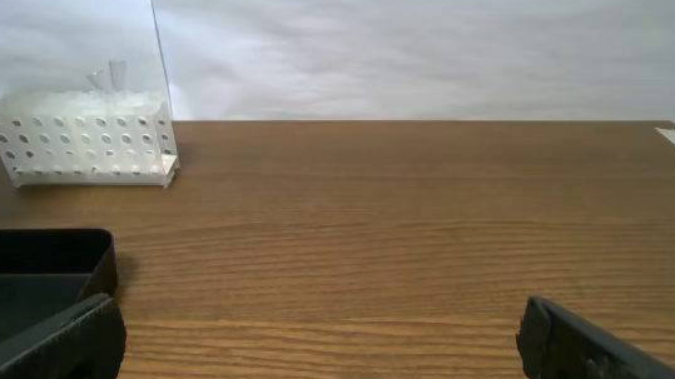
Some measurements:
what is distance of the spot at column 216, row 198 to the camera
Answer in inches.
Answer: Estimated at 17.5 inches.
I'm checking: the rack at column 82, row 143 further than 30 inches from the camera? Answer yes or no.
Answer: No.
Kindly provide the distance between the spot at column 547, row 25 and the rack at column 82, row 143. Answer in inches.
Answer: Roughly 23.9 inches.
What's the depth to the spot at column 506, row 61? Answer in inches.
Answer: The spot at column 506, row 61 sits about 23.5 inches away.
